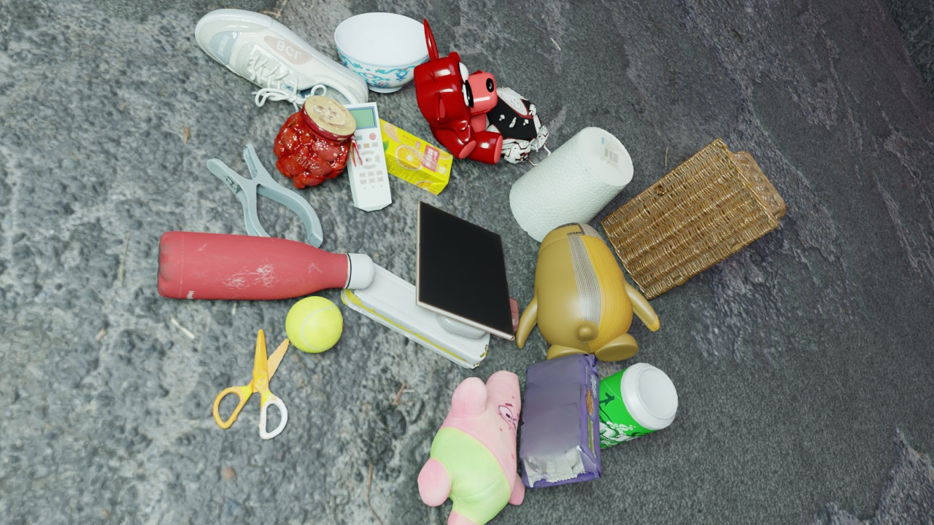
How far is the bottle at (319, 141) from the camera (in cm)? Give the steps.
Opposite edges: (315, 95), (315, 186)
True size ≈ 11.7 cm
Apparent size = 186 − 95 = 91 px
Focal length ≈ 670 px
Depth = focal length × true size ÷ apparent size = 670 × 11.7 ÷ 91 = 86.1 cm
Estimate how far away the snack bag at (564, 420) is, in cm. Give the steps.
Opposite edges: (557, 357), (560, 484)
True size ≈ 16.0 cm
Apparent size = √((560 − 557)² + (484 − 357)²) = 127 px
Depth = focal length × true size ÷ apparent size = 670 × 16.0 ÷ 127 = 84.4 cm
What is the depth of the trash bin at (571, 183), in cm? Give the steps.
Opposite edges: (520, 226), (623, 145)
True size ≈ 20.4 cm
Apparent size = √((623 − 520)² + (226 − 145)²) = 131 px
Depth = focal length × true size ÷ apparent size = 670 × 20.4 ÷ 131 = 104.3 cm
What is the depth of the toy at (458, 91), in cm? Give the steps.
Opposite edges: (425, 19), (494, 164)
True size ≈ 23.3 cm
Apparent size = √((494 − 425)² + (164 − 19)²) = 161 px
Depth = focal length × true size ÷ apparent size = 670 × 23.3 ÷ 161 = 97.0 cm
